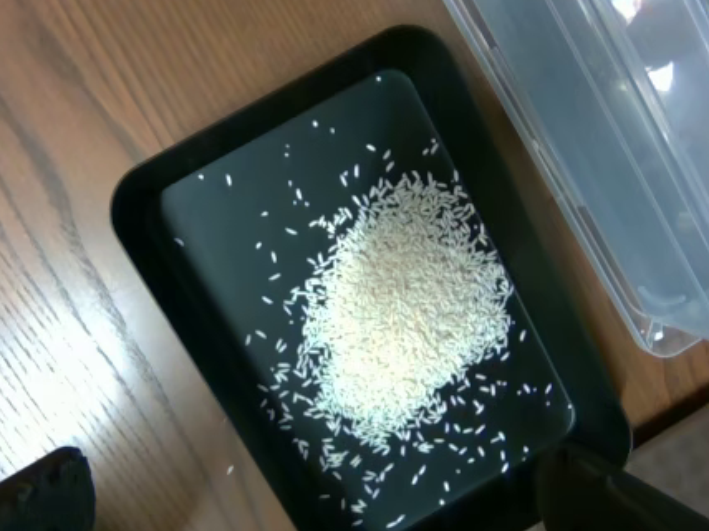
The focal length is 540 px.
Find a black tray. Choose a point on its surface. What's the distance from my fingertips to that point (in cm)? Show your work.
Where the fingertips would meet: pixel (306, 473), depth ~ 9.5 cm
Black tray: pixel (391, 83), depth ~ 30.0 cm
Forward = object depth - fingertip depth = 30.0 - 9.5 = 20.5 cm
Right of the fingertips ~ 4.5 cm
Down from the fingertips ~ -14.5 cm
Distance = sqrt(forward**2 + right**2 + down**2) = sqrt(20.5**2 + 4.5**2 + (-14.5)**2) = 25.5 cm
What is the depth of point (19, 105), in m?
0.285
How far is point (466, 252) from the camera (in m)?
0.314
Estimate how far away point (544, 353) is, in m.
0.327
